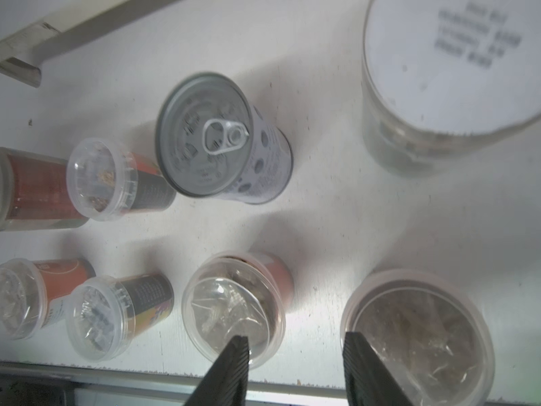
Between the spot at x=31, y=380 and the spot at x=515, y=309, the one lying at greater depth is the spot at x=31, y=380.
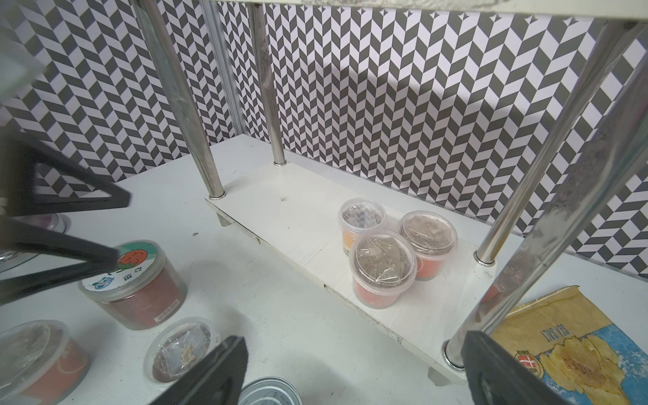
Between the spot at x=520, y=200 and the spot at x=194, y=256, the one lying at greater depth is the spot at x=194, y=256.
